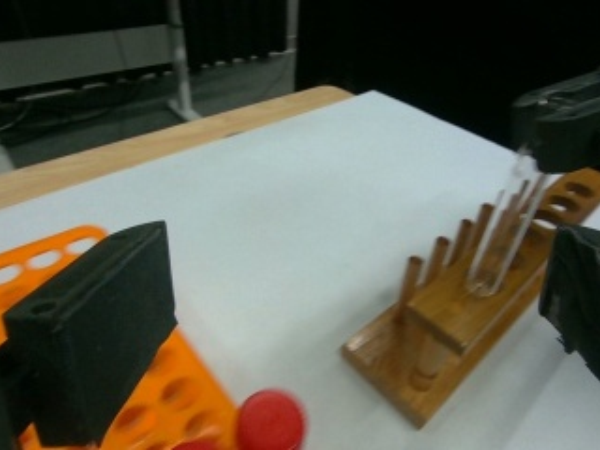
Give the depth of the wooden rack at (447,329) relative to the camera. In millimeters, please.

about 191 millimeters

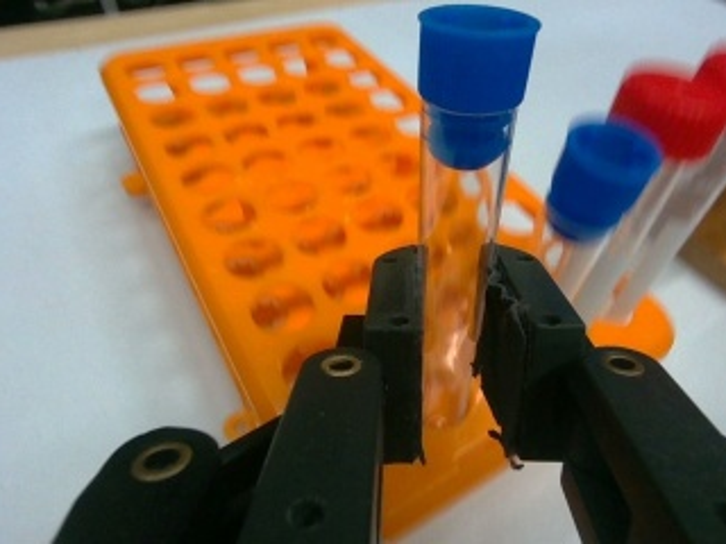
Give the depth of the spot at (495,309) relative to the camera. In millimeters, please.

about 86 millimeters

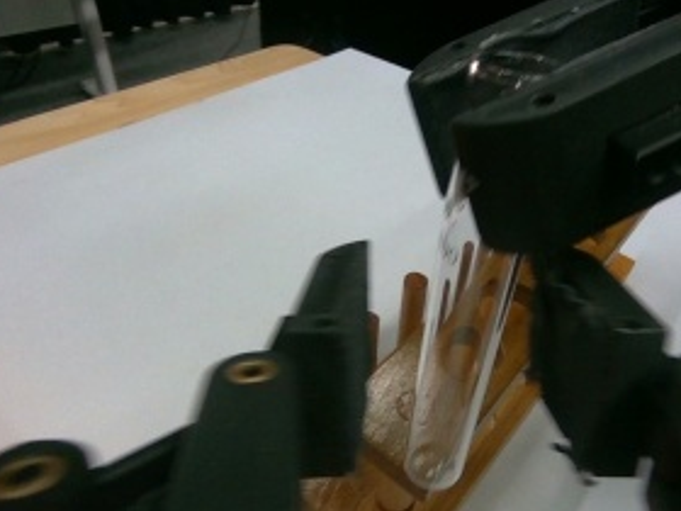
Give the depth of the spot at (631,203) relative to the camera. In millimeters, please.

about 70 millimeters

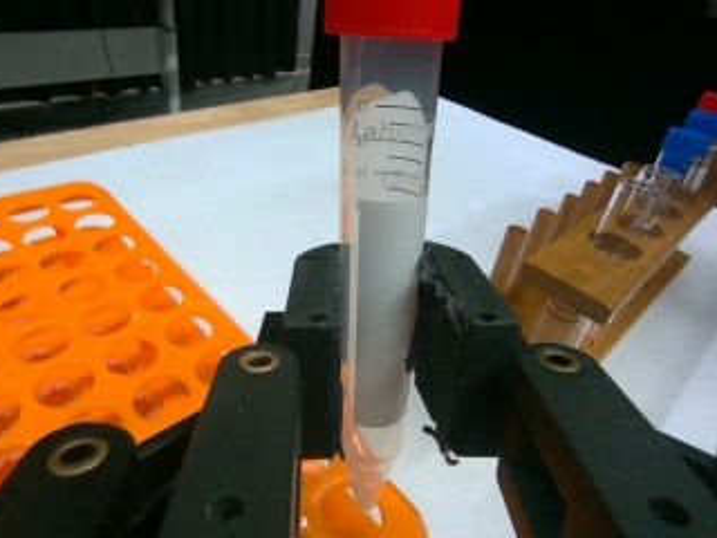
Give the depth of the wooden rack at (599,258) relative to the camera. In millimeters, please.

about 197 millimeters

